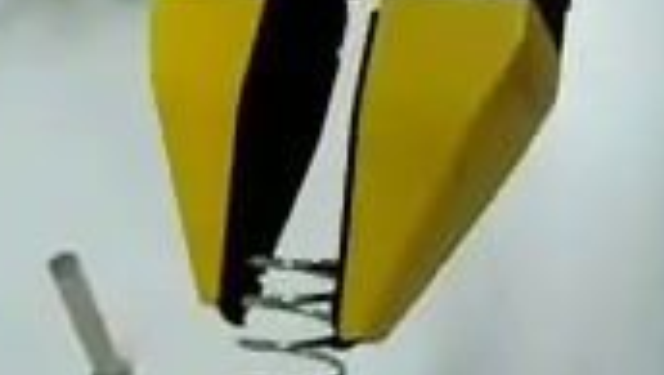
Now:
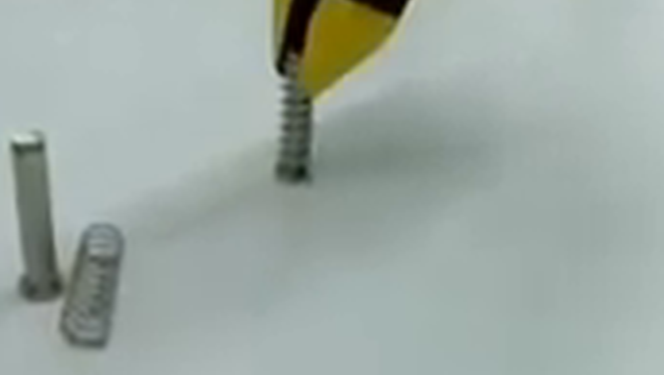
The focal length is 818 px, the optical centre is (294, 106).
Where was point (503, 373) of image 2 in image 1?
out of view
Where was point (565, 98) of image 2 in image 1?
hidden
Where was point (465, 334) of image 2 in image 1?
out of view
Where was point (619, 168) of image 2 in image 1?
hidden
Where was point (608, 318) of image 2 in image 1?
out of view
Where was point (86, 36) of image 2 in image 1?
out of view
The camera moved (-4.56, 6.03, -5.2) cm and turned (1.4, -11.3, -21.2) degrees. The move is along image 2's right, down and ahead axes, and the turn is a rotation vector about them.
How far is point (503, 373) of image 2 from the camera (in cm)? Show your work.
Match in image 1: out of view, so can't triangulate
Depth ≈ 24.0 cm
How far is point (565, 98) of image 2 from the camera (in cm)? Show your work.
Match in image 1: hidden, so can't triangulate
Depth ≈ 46.8 cm
